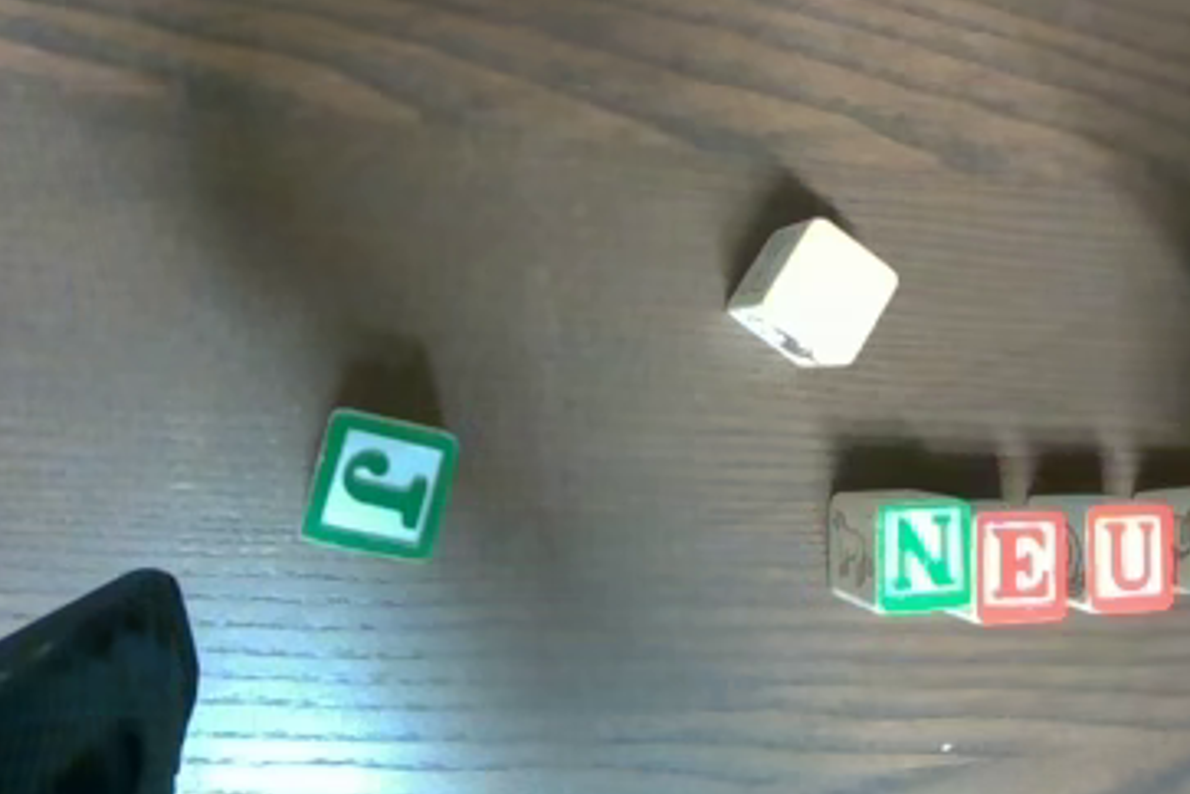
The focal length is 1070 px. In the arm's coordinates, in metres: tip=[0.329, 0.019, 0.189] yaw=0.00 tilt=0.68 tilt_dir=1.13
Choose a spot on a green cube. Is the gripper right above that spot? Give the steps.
Green cube: at (385, 467)
Spot straight below the gripper: (452, 488)
Offset right in the picture ≈ -0.019 m
Offset up in the picture ≈ 0.007 m
Picture right, in the arm's axes = (cos(yaw), sin(yaw)) = (cos(0.00), sin(0.00)) = (1.000, 0.000)
Picture up, in the arm's axes = (-sin(yaw), cos(yaw)) = (0.000, 1.000)
Move = offset right · picture right + offset up · picture up = -0.019 · (1.000, 0.000) + 0.007 · (0.000, 1.000) = (-0.019, 0.007) m
Target = tip + move = (0.329, 0.019) + (-0.019, 0.007) = (0.310, 0.026) m
Length of the move = √((-0.019)² + 0.007²) = 0.02025 m
Lined up (within 0.02 m)? 0.02025 ≥ 0.02, so no
